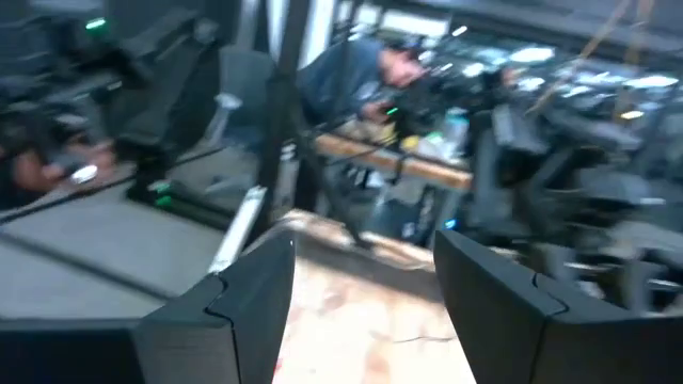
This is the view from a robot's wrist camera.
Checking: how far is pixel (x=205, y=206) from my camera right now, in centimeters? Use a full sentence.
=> The distance between the lens and pixel (x=205, y=206) is 67.3 cm.
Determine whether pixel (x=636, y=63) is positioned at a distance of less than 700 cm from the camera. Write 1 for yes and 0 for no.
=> 1
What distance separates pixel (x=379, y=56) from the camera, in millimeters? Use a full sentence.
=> In this image, the depth of pixel (x=379, y=56) is roughly 1760 mm.
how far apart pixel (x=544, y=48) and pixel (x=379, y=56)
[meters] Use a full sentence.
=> A straight line from pixel (x=544, y=48) to pixel (x=379, y=56) would be 3.105 m long.
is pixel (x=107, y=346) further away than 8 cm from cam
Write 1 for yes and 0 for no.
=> 0
